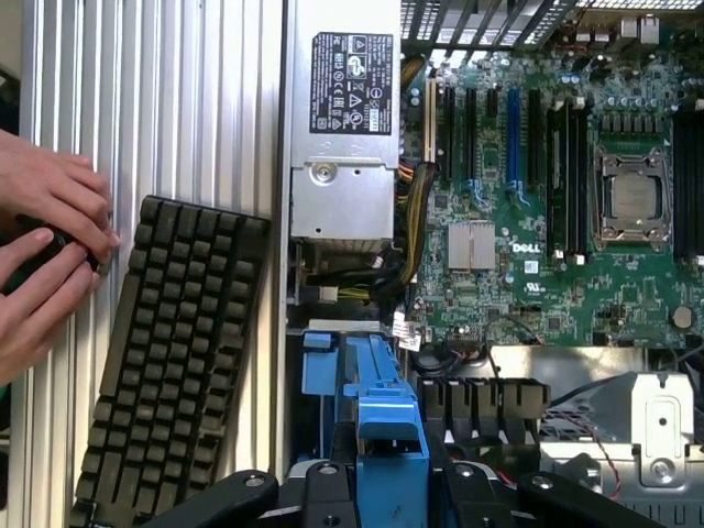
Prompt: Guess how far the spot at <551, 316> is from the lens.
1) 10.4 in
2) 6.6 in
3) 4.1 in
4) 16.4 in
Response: 4

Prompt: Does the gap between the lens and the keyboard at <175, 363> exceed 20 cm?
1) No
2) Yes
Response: 2

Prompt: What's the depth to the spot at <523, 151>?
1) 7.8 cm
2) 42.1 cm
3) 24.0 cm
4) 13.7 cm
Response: 2

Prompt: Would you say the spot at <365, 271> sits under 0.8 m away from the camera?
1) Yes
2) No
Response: 1

